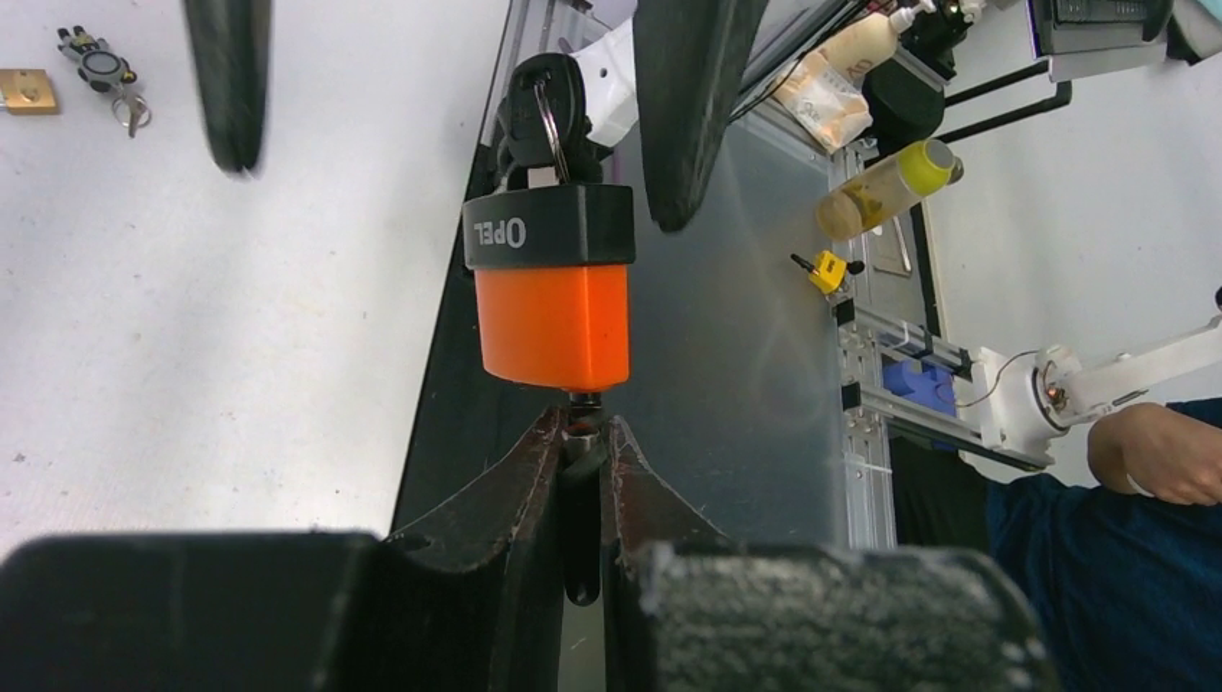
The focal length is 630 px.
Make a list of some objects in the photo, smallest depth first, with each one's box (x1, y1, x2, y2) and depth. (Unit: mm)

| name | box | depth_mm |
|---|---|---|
| bottle with yellow cap | [816, 138, 963, 241] | 799 |
| blue plastic part | [882, 362, 957, 450] | 887 |
| white plastic bag | [774, 52, 872, 154] | 909 |
| beige pump bottle | [817, 0, 935, 82] | 961 |

